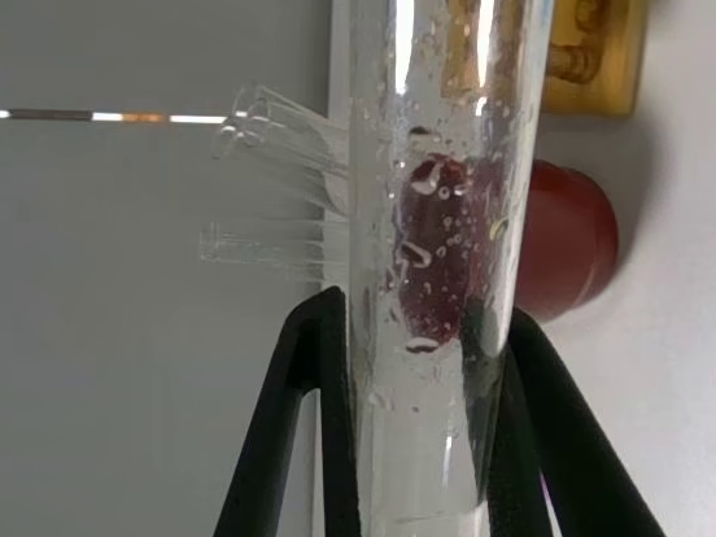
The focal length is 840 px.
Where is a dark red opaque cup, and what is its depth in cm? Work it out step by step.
Pixel: (572, 238)
Endpoints: (561, 314), (580, 173)
Apparent span = sqrt((580 - 561)**2 + (314 - 173)**2) = 142 px
Real span ~ 6.6 cm
Depth = focal length * real span / apparent span = 840 * 6.6 / 142 = 39.0 cm
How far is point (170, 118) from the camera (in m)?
0.474
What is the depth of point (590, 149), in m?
0.391
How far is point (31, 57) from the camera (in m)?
0.417
